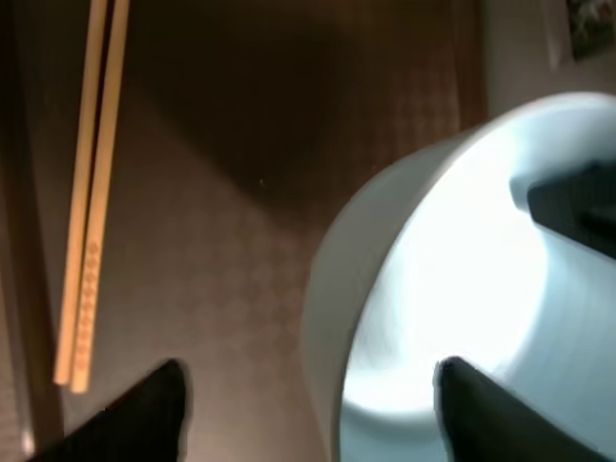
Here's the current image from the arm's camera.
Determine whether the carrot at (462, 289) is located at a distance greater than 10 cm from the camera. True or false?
No carrot in view.
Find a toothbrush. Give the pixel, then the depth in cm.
Not in view.
